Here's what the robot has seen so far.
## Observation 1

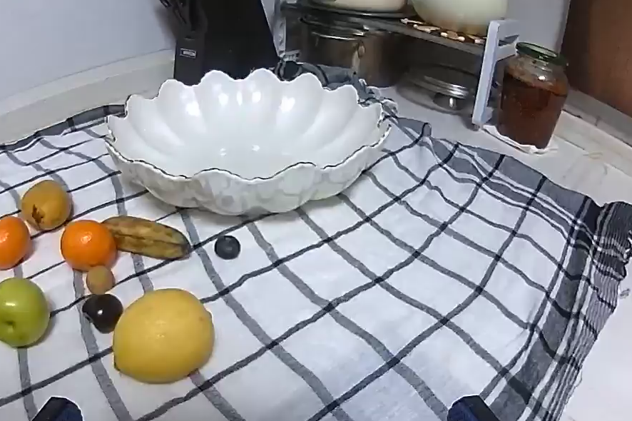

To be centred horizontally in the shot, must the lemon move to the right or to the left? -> right
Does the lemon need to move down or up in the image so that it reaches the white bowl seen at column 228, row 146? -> up
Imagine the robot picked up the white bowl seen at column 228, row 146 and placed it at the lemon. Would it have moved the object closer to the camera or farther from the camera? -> closer
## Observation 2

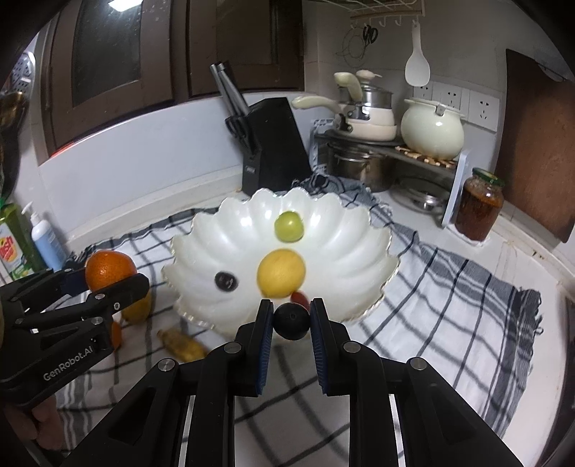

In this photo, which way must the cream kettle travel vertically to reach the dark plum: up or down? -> down
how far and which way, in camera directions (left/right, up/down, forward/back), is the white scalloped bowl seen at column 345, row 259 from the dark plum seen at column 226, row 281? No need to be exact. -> right 159 mm / up 25 mm / forward 48 mm
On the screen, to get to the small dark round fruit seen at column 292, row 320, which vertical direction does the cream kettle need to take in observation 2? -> down
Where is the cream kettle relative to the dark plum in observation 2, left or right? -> right
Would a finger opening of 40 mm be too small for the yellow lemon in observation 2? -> yes
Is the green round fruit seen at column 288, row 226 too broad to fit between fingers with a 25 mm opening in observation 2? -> yes
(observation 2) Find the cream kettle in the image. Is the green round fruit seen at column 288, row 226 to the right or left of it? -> left
